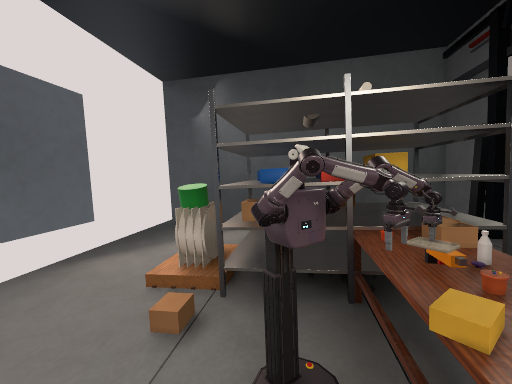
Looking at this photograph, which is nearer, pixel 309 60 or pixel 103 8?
pixel 103 8

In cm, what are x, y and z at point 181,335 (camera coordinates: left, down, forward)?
(69.3, 133.6, 223.7)

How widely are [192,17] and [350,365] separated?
229.19 inches

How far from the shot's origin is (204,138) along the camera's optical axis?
7595 mm

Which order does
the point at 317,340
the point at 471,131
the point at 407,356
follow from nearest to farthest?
the point at 407,356
the point at 317,340
the point at 471,131

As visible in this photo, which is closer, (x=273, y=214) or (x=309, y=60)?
(x=273, y=214)

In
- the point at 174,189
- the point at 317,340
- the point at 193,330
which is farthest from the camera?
the point at 174,189

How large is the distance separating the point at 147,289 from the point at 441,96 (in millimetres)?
4256

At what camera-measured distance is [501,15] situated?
4.35 m

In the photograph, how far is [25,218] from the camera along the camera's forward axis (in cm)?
671.2

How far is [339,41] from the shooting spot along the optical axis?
5767 mm

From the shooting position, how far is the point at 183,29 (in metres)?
5.02

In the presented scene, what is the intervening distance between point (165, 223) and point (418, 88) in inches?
291.74

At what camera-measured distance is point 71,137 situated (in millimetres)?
8154

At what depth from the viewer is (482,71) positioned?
200.64 inches

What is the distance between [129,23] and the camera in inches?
187.12

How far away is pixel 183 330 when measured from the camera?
2.31 meters

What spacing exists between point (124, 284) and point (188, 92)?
610.1cm

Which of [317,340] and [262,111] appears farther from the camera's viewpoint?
[262,111]

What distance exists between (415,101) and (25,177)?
9242 millimetres

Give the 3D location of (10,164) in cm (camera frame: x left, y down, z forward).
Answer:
(654.2, -73.3, 640.3)

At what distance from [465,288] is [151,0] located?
221.52 inches

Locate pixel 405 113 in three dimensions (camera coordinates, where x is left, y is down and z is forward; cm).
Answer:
(-212.8, -111.7, 342.0)
